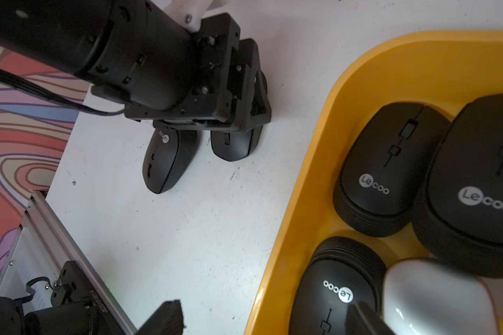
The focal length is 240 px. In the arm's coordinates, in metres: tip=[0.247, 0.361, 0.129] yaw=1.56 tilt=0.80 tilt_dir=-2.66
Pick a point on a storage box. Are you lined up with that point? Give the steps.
Storage box: at (310, 177)
Spot straight below the gripper: (322, 282)
Error right in the image ≈ 0.000 m
Error up in the image ≈ 0.069 m
Image right, in the arm's axes = (cos(yaw), sin(yaw)) = (cos(1.56), sin(1.56)) = (0.011, 1.000)
Image up, in the arm's axes = (-sin(yaw), cos(yaw)) = (-1.000, 0.011)
Move = error right × image right + error up × image up = 0.000 × (0.011, 1.000) + 0.069 × (-1.000, 0.011) = (-0.069, 0.001) m
Goal = tip + move = (0.247, 0.361) + (-0.069, 0.001) = (0.178, 0.362) m
Length of the move = √((-0.069)² + 0.001²) = 0.069 m
Lined up (within 0.02 m)? 0.069 ≥ 0.02, so no
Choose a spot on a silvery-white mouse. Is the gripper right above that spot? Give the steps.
Silvery-white mouse: at (440, 321)
Spot straight below the gripper: (322, 282)
Error right in the image ≈ 0.069 m
Error up in the image ≈ -0.013 m
Image right, in the arm's axes = (cos(yaw), sin(yaw)) = (cos(1.56), sin(1.56)) = (0.011, 1.000)
Image up, in the arm's axes = (-sin(yaw), cos(yaw)) = (-1.000, 0.011)
Move = error right × image right + error up × image up = 0.069 × (0.011, 1.000) + (-0.013) × (-1.000, 0.011) = (0.014, 0.069) m
Goal = tip + move = (0.247, 0.361) + (0.014, 0.069) = (0.261, 0.430) m
Length of the move = √(0.014² + 0.069²) = 0.070 m
Lined up (within 0.02 m)? 0.070 ≥ 0.02, so no
